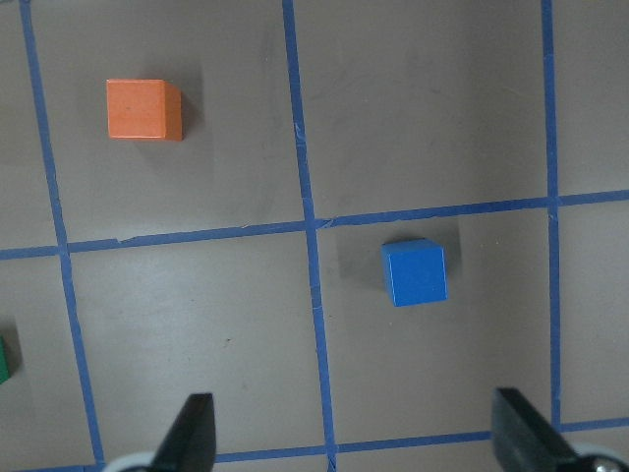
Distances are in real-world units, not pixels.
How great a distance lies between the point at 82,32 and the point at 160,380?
344 millimetres

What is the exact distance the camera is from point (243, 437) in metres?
0.478

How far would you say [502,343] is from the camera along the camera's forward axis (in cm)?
46.3

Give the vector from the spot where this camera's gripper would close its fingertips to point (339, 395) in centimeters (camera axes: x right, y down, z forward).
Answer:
(1.2, 10.7, 31.1)

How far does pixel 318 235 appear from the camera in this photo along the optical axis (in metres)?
0.448

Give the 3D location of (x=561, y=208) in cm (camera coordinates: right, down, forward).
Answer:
(23.8, -2.6, 44.4)

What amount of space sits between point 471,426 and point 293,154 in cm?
33.4

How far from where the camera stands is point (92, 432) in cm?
47.7

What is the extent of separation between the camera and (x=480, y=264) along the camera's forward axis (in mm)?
452

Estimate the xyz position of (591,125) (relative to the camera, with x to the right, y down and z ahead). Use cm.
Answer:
(26.0, -10.5, 43.2)

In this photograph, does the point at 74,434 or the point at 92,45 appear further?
the point at 74,434

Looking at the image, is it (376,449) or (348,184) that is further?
(376,449)

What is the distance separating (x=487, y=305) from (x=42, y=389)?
46.4cm

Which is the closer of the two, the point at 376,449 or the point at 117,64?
the point at 117,64

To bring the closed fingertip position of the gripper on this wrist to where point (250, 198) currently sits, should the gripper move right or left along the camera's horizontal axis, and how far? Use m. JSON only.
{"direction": "left", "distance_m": 0.076}

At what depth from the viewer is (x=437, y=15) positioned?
16.49 inches

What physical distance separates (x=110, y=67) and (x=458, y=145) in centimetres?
33.5

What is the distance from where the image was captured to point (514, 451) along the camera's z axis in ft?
0.420

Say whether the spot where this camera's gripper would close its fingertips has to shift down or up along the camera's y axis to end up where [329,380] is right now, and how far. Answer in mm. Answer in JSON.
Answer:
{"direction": "down", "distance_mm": 90}

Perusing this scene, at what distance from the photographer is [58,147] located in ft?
1.431

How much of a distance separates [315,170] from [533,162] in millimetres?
208

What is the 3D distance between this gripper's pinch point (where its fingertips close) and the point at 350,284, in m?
0.296

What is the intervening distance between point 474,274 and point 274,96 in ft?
0.852

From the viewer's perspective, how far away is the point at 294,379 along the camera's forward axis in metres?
0.469

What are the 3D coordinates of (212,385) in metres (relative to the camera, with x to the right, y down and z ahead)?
(-0.107, 0.154, 0.470)
